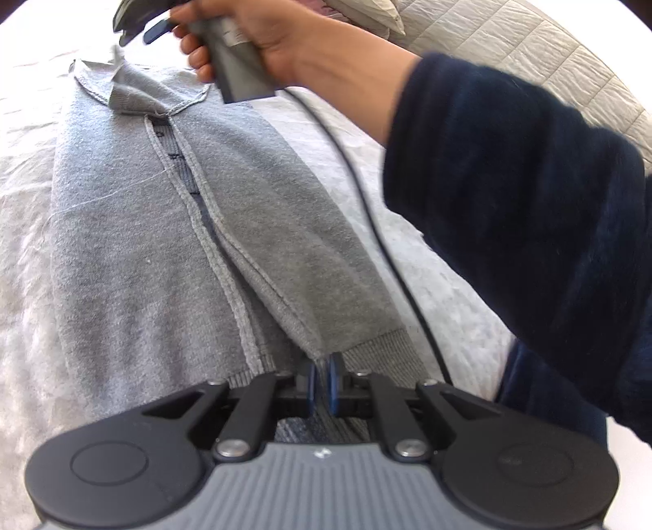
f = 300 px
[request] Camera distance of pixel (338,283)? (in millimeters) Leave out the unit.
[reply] 213
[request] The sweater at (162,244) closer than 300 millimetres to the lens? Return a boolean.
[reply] True
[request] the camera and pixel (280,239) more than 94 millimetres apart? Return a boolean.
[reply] True
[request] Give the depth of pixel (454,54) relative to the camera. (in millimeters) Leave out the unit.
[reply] 675
